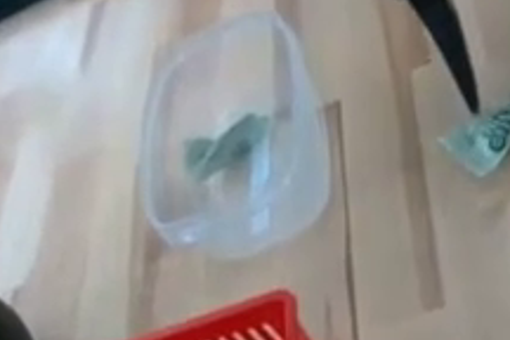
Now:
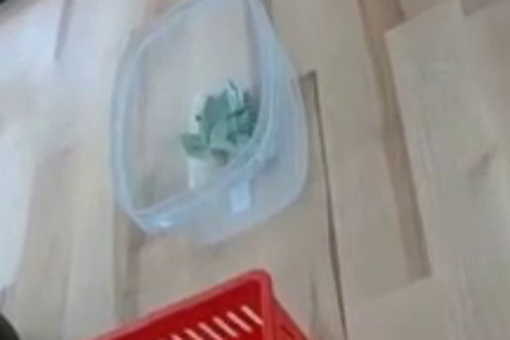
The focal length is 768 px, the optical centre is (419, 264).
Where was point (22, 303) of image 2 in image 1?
[35, 304]
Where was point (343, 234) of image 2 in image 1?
[360, 261]
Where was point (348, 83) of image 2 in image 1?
[372, 116]
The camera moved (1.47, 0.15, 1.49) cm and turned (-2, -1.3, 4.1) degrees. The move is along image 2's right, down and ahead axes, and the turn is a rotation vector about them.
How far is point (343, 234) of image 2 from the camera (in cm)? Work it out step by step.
In image 1: (360, 261)
Lens distortion: small
Without the rotation = (360, 261) rotated by (2, 1.3, -4.1) degrees = (376, 238)
Shift in x = 376 - 343 = 33 px
Pixels from centre = 376 - 419 = -43 px
Depth = (focal length · move right - pixels from centre · move ahead) / shift = (768 · 1.47 - (-43) · 1.49) / 33 = (1128.96 - (-64.07)) / 33 = 1193.03 / 33 = 36.2 cm
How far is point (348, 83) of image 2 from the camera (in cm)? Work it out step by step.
In image 1: (372, 116)
Lens distortion: small
Without the rotation = (372, 116) rotated by (2, 1.3, -4.1) degrees = (378, 91)
Shift in x = 378 - 348 = 30 px
Pixels from centre = 378 - 419 = -41 px
Depth = (focal length · move right - pixels from centre · move ahead) / shift = (768 · 1.47 - (-41) · 1.49) / 30 = (1128.96 - (-61.09)) / 30 = 1190.05 / 30 = 39.7 cm
